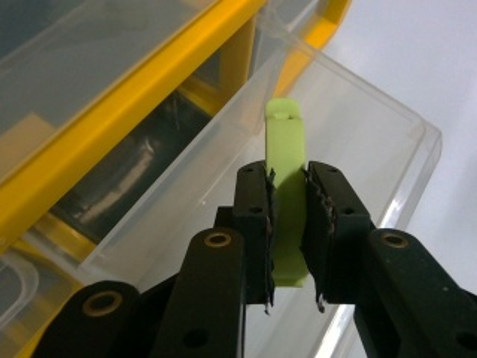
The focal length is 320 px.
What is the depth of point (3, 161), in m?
0.075
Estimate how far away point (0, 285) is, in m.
0.087
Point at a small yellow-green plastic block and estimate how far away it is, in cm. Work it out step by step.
Pixel: (283, 121)
Edges: (284, 99), (287, 285)
Size in the image = √((287 − 284)² + (285 − 99)²) = 186 px
Physical size ≈ 5.8 cm
Distance from the camera = focal length × physical size ÷ size in the image = 320 × 5.8 ÷ 186 = 10.0 cm
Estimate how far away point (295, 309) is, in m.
0.193
